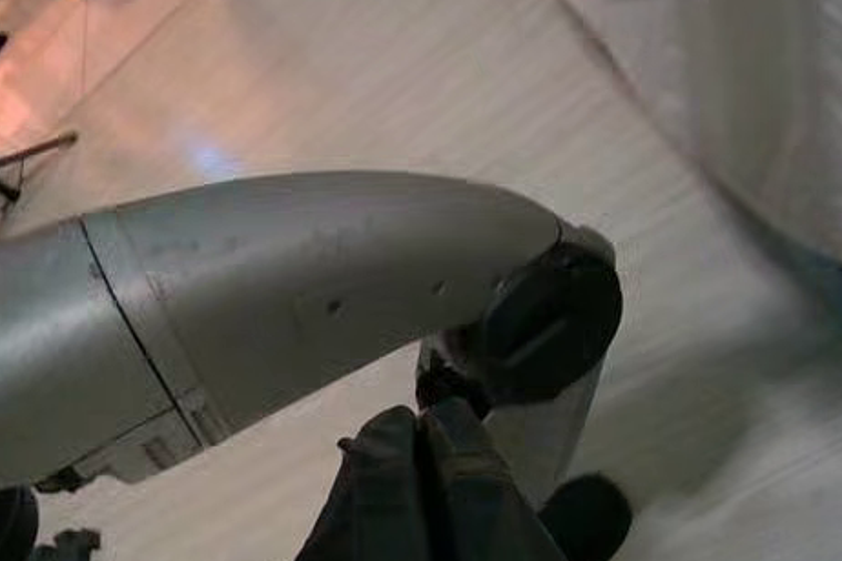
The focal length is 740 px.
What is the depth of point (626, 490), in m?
0.607
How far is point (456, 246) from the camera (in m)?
0.261
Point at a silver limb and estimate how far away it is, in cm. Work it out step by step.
Pixel: (221, 323)
Endpoints: (135, 200), (199, 449)
Apparent size = √((199 − 135)² + (449 − 200)²) = 257 px
True size ≈ 8.0 cm
Distance from the camera = focal length × true size / apparent size = 740 × 8.0 / 257 = 23.0 cm
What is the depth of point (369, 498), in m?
0.078
